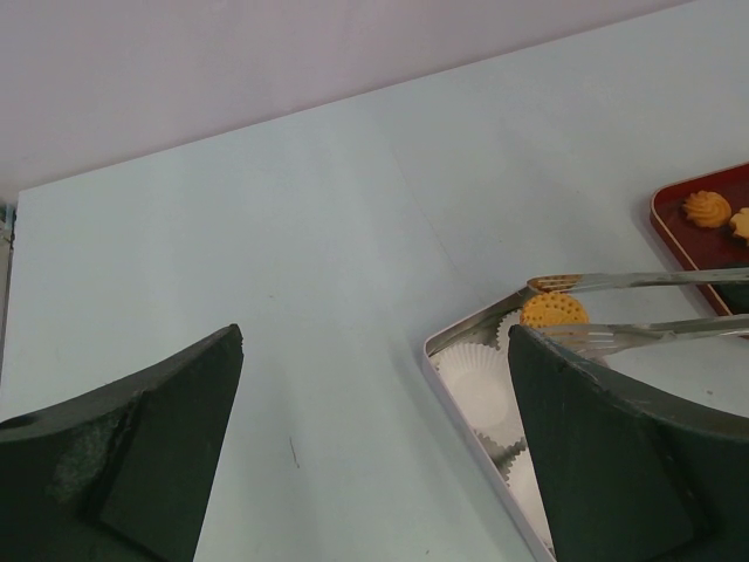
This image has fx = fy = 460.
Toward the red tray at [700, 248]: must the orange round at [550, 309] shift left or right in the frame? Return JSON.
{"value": "right"}
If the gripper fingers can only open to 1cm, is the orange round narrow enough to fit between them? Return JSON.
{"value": false}
